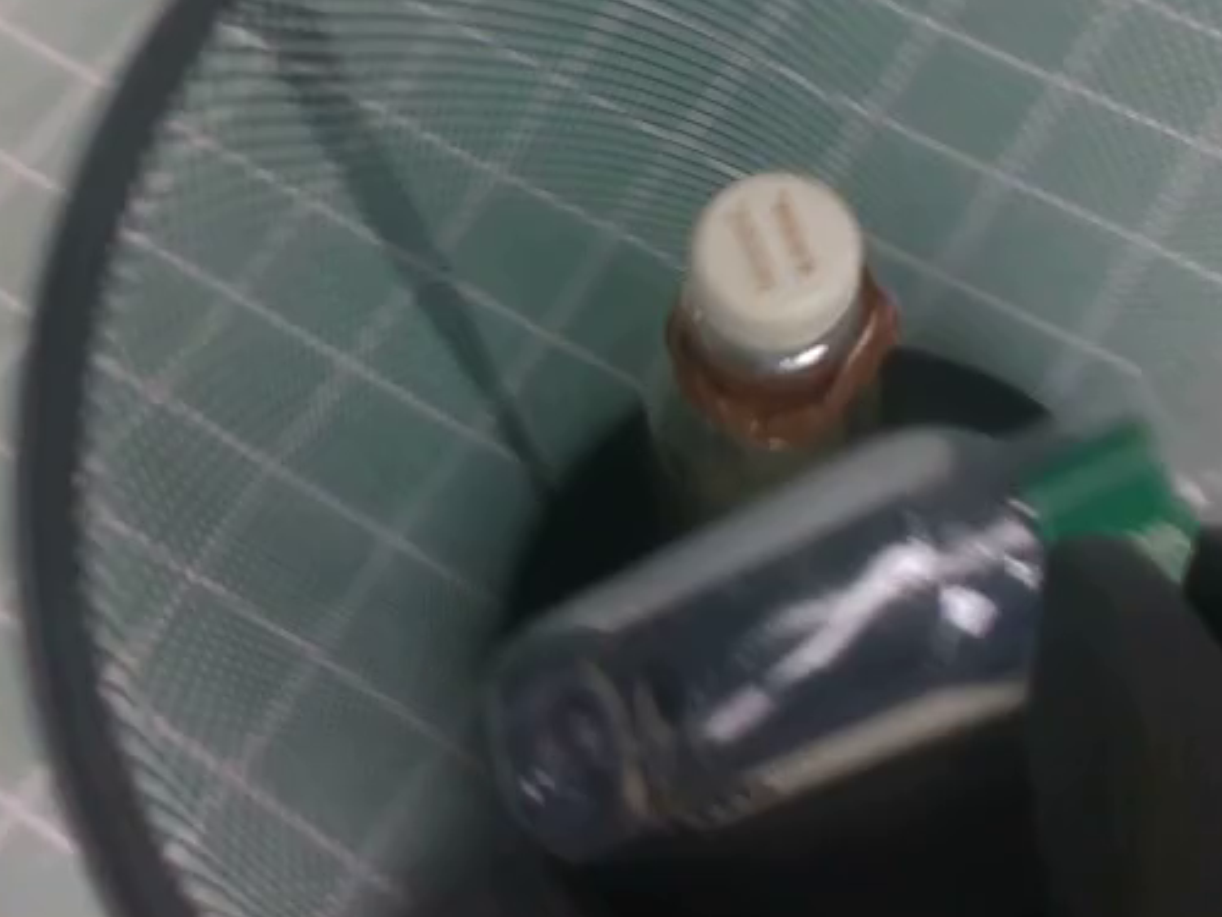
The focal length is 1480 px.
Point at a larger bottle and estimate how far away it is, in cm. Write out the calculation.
Pixel: (844, 624)
Edge pixels: (860, 450), (980, 720)
Apparent size = √((980 − 860)² + (720 − 450)²) = 295 px
Actual size ≈ 6.3 cm
Depth = focal length × actual size ÷ apparent size = 1480 × 6.3 ÷ 295 = 31.6 cm
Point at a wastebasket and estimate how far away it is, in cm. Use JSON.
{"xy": [1061, 8], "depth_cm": 48.9}
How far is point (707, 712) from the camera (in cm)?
33.3
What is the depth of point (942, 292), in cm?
46.2
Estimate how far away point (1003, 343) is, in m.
0.454
